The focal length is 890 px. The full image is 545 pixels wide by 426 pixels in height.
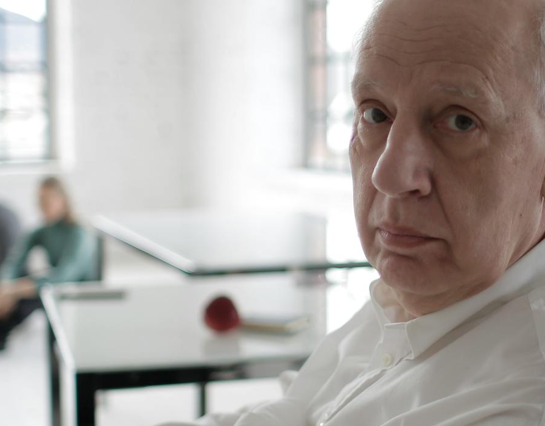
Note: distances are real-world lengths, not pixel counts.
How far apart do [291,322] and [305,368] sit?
98 centimetres

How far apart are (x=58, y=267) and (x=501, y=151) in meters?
4.34

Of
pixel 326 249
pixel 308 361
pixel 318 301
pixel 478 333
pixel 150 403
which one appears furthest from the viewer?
pixel 150 403

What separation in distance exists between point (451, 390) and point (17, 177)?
24.9 feet

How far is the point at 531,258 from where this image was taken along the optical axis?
1023 mm

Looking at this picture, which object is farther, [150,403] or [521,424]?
[150,403]

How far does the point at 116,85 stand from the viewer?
28.0 feet

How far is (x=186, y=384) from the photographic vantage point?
6.35 ft

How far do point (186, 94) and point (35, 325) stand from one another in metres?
3.73

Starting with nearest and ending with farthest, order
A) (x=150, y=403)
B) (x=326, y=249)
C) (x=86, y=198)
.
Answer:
1. (x=326, y=249)
2. (x=150, y=403)
3. (x=86, y=198)

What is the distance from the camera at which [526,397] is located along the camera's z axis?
842mm

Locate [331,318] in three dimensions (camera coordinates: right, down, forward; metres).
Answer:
(0.16, 0.29, 2.45)

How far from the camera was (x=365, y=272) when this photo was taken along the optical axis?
3.29m

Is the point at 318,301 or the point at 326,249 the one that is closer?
the point at 318,301

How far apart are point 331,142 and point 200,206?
1.83 meters

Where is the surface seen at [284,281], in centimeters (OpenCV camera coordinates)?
(4, 24, 308)

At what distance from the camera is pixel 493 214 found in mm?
1010

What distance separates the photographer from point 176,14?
28.6 feet

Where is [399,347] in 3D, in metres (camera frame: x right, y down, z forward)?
(0.16, 0.17, 1.09)

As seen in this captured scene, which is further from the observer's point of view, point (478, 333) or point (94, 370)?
point (94, 370)

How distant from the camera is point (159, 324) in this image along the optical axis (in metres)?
2.34

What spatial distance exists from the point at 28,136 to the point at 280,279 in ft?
20.1

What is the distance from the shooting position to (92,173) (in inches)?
333
